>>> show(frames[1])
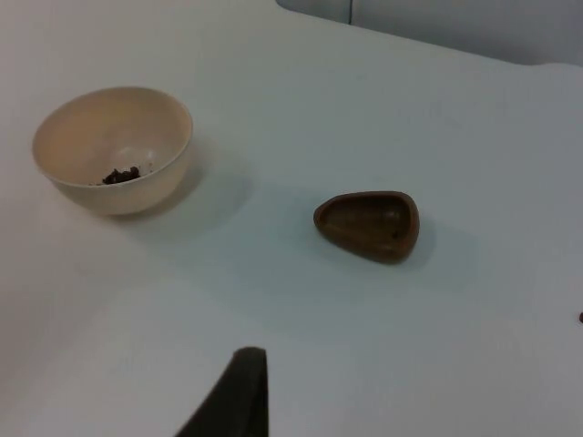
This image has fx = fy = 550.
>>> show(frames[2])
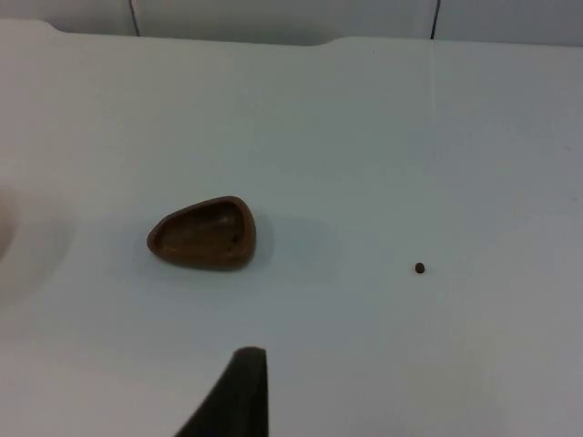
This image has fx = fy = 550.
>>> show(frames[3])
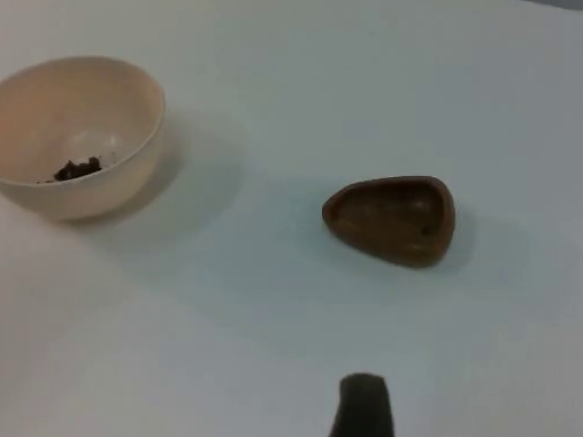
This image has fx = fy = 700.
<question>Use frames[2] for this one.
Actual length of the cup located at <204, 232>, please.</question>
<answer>9.3 centimetres end to end.</answer>
